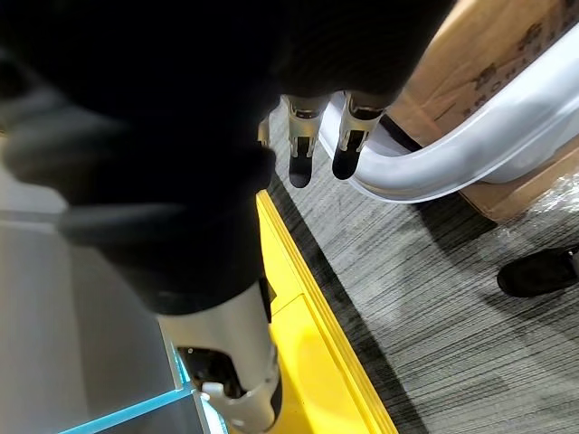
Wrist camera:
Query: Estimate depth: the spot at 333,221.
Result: Around 742 millimeters.
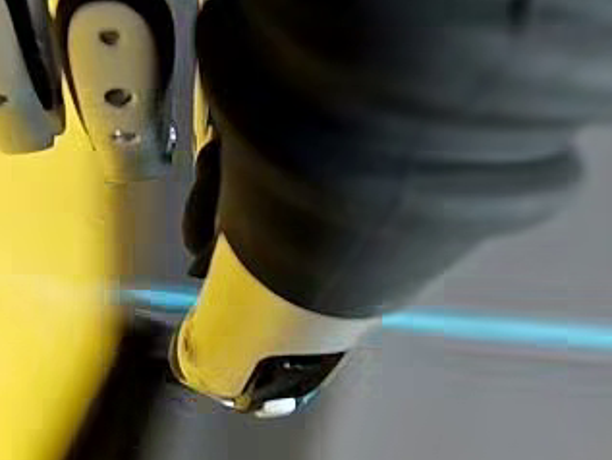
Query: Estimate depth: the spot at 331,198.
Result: Around 70 millimeters.
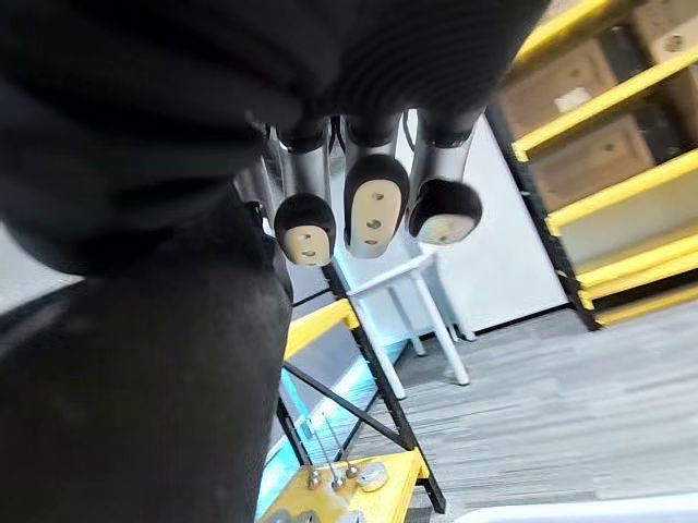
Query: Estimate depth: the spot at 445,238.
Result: Around 120 millimeters.
